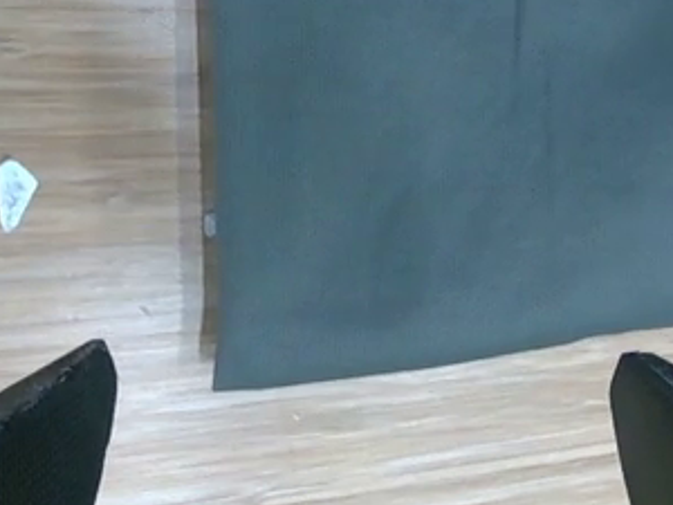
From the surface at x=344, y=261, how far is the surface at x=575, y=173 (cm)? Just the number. 6.8
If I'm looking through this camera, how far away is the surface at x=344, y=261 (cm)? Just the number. 23.2
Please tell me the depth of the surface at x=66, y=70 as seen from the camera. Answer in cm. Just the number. 20.4
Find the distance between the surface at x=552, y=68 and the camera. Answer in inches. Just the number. 9.0
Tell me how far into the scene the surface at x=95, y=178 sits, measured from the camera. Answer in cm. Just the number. 21.3
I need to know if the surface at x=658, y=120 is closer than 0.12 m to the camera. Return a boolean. false
